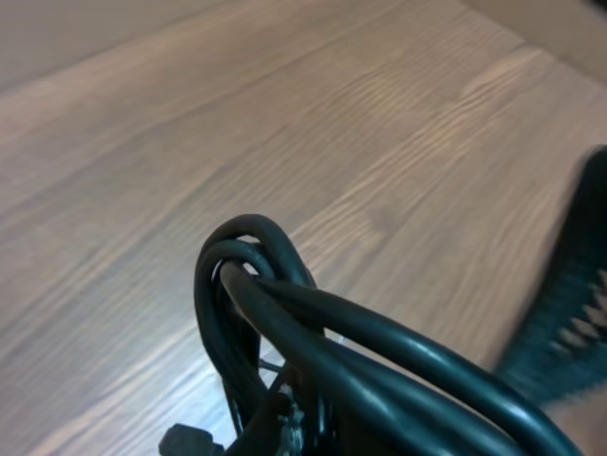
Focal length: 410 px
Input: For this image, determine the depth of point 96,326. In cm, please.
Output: Around 36.8 cm.
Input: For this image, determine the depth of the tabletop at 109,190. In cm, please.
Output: Around 44.4 cm.
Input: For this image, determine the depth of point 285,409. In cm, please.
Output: Around 6.7 cm.
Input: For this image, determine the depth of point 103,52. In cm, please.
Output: Around 56.0 cm.
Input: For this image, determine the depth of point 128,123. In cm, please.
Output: Around 49.8 cm.
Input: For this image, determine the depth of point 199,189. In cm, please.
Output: Around 45.9 cm.
